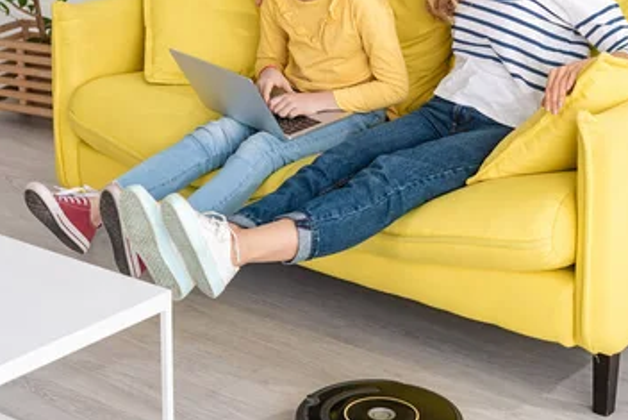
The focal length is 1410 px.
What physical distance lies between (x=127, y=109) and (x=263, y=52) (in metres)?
0.35

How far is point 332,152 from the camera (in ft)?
9.61

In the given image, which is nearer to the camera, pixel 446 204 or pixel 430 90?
pixel 446 204

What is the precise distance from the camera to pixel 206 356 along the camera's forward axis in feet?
9.51

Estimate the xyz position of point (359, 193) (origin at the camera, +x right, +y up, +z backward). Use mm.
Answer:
(87, 31, -2710)

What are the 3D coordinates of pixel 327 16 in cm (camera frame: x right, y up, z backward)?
(3, 43, -315)

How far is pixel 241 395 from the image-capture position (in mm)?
2734

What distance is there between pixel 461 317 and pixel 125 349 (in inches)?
28.8

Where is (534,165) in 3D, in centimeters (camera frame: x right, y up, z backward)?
(43, 9, -275)

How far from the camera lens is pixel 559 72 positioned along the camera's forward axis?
2693 millimetres

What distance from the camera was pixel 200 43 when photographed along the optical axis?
345 cm

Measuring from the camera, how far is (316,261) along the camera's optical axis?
294 centimetres

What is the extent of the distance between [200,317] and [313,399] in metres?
0.59

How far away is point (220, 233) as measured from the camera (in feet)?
8.57

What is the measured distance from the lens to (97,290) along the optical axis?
2.25 metres

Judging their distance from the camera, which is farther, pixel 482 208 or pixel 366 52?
pixel 366 52

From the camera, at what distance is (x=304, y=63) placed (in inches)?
127

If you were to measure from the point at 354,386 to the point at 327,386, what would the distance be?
0.07 metres

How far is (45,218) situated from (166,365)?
80 cm

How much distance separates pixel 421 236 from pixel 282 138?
1.53 feet

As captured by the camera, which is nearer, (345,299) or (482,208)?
(482,208)
